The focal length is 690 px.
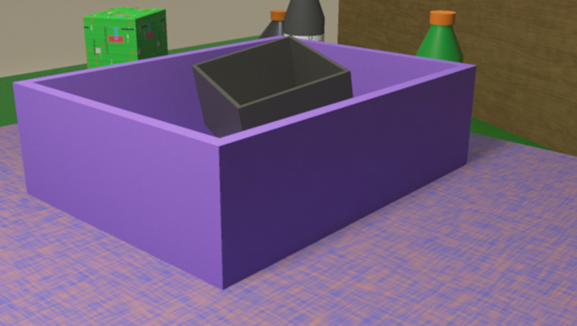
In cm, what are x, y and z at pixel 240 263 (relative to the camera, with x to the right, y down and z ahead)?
(-3.8, 8.1, 55.7)

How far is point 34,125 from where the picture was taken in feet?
2.254

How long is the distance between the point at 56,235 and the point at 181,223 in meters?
0.149

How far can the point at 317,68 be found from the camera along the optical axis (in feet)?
2.621

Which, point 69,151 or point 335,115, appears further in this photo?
point 69,151

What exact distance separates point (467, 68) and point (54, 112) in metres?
0.441

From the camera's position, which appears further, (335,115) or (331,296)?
(335,115)

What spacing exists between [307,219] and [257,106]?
147 millimetres

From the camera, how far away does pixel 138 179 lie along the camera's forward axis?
23.16 inches

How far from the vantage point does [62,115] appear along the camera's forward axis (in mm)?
645

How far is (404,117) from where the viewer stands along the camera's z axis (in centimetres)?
69.7

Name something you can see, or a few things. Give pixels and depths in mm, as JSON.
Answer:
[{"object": "bin", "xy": [265, 80], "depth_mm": 854}]

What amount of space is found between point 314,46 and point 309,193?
36.7cm

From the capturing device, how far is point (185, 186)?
0.547 metres

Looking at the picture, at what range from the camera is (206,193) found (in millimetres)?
531

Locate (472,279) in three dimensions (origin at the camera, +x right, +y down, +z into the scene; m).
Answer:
(0.150, 0.095, 0.567)

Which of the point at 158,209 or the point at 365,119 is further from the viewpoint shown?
the point at 365,119

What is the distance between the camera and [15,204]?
0.708 meters
